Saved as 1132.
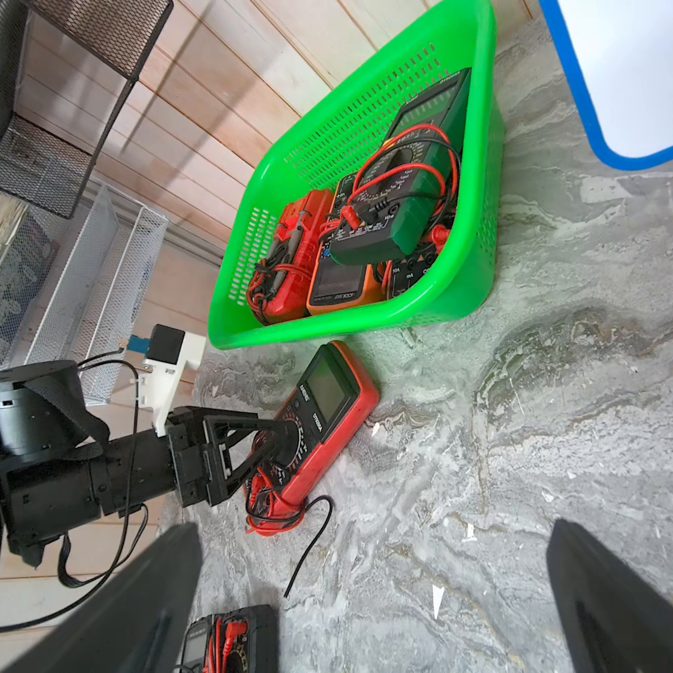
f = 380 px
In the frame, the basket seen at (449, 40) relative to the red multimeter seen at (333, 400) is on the right.
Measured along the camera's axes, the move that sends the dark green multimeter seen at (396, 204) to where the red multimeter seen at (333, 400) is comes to 5.6 cm to the left, 14.6 cm down and 9.6 cm forward.
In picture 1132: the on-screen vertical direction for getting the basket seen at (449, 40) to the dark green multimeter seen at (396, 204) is down
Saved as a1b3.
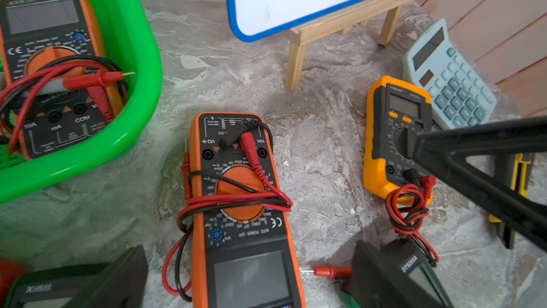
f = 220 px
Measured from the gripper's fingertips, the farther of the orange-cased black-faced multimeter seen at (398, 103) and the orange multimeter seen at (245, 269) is the orange-cased black-faced multimeter.
